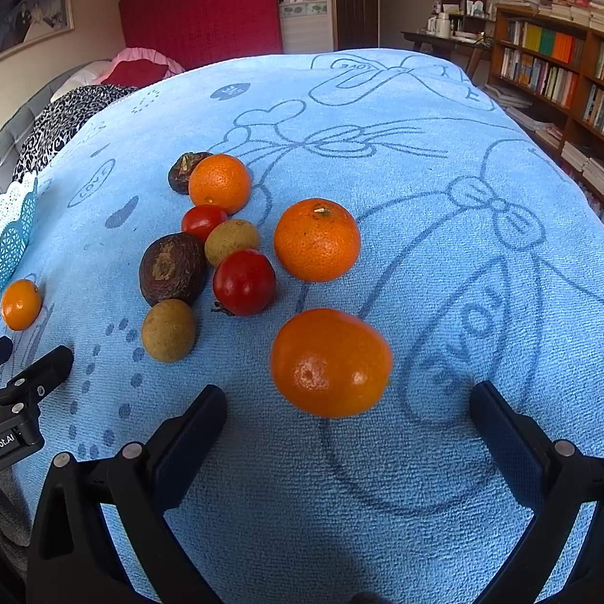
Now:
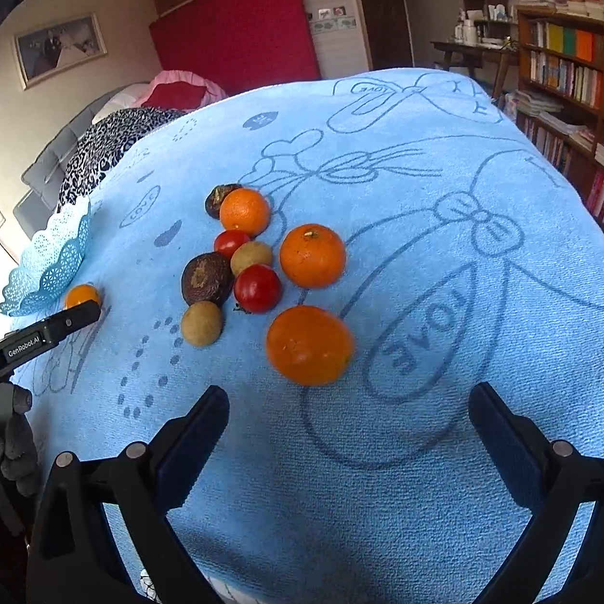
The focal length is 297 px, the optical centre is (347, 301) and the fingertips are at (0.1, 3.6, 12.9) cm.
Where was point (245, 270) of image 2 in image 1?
[228, 257]
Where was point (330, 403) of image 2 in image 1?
[361, 436]
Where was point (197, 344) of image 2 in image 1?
[164, 358]
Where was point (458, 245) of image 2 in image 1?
[482, 236]
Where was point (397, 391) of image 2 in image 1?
[442, 415]
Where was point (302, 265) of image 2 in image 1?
[310, 251]
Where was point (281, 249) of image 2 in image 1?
[276, 230]
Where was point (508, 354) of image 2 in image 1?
[551, 363]
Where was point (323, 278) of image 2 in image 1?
[336, 269]
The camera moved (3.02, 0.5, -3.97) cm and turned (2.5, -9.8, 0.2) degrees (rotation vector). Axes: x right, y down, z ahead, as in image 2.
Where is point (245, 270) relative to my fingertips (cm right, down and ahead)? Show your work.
Same point in image 1: (228, 257)
Lens distortion: small
Without the rotation = (228, 257) rotated by (-2.5, 9.8, -0.2) degrees = (284, 272)
Disparity in x = 284 - 245 = 39 px
Pixels from centre = 284 - 347 = -63 px
Depth = (focal length · move right - pixels from centre · move ahead) / disparity = (297 · 3.02 - (-63) · (-3.97)) / 39 = (896.94 - 250.11) / 39 = 646.83 / 39 = 16.6 cm
Right of the camera ≈ -6.0 cm
Down from the camera ≈ -1.8 cm
From the fingertips = (right, down, depth) - fingertips = (-6.0, -1.8, 16.6) - (0.1, 3.6, 12.9) = (-6.1, -5.4, 3.7) cm
Between the fingers? no
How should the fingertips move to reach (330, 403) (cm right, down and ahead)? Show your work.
Same point in image 1: (361, 436)
Lens distortion: small
Without the rotation = (361, 436) rotated by (-2.5, 9.8, -0.2) degrees = (414, 455)
Disparity in x = 414 - 330 = 84 px
Pixels from centre = 414 - 347 = 67 px
Depth = (focal length · move right - pixels from centre · move ahead) / disparity = (297 · 3.02 - 67 · (-3.97)) / 84 = (896.94 - (-265.99)) / 84 = 1162.93 / 84 = 13.8 cm
Right of the camera ≈ -0.9 cm
Down from the camera ≈ 4.9 cm
From the fingertips = (right, down, depth) - fingertips = (-0.9, 4.9, 13.8) - (0.1, 3.6, 12.9) = (-1.0, 1.3, 0.9) cm
Between the fingers? maybe
